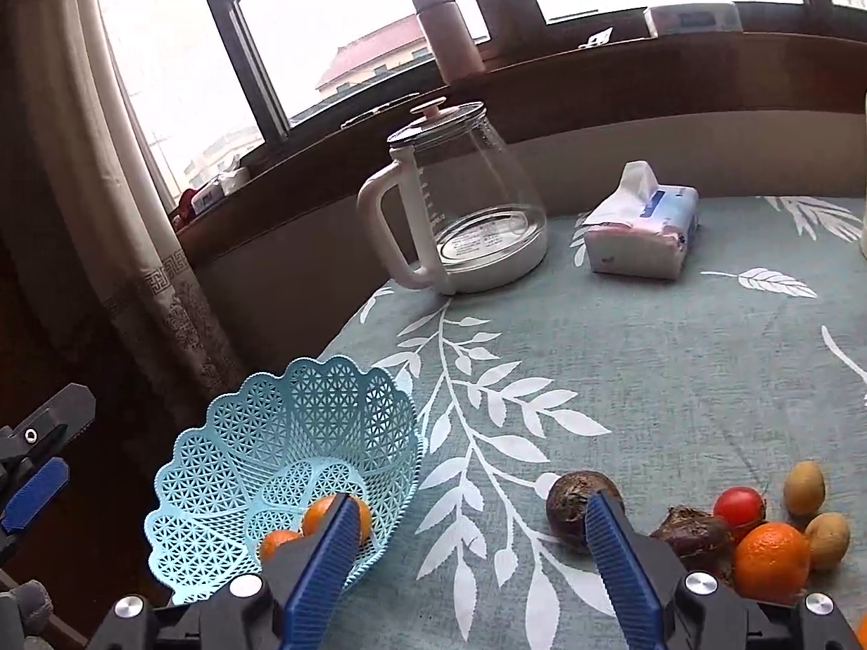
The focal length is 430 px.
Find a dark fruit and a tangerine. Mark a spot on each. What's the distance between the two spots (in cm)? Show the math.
Dark fruit: pixel (573, 489), depth ≈ 21.8 cm
Tangerine: pixel (772, 556), depth ≈ 14.1 cm
Difference across the image ≈ 7.6 cm
Depth difference = 21.8 - 14.1 = 7.7 cm
Total distance = √(difference across the image² + depth difference²) = √(7.6² + 7.7²) = 10.8 cm
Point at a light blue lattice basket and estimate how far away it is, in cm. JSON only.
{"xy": [310, 432], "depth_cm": 33.2}
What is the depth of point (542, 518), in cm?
23.7
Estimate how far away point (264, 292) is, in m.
0.865
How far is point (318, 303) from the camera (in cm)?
84.4
